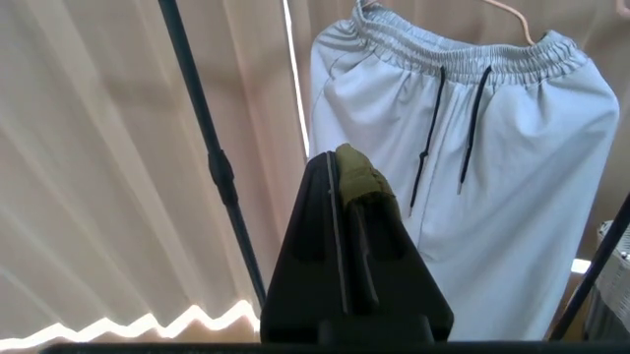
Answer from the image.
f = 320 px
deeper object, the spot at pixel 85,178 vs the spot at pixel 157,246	the spot at pixel 157,246
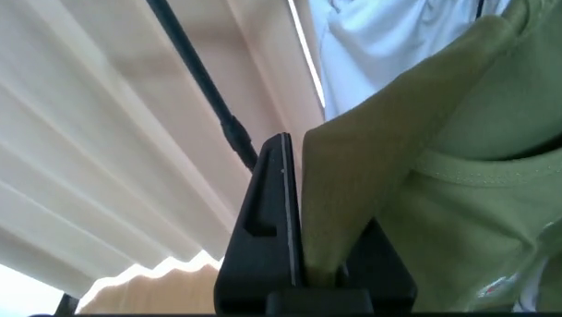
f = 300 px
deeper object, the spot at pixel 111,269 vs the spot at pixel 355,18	the spot at pixel 111,269
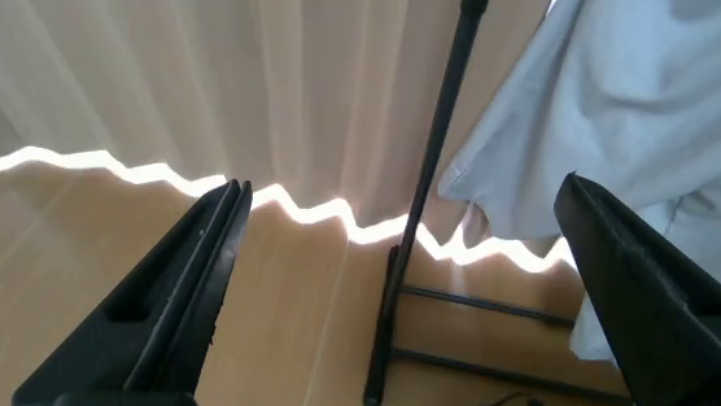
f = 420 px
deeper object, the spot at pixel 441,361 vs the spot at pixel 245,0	the spot at pixel 441,361
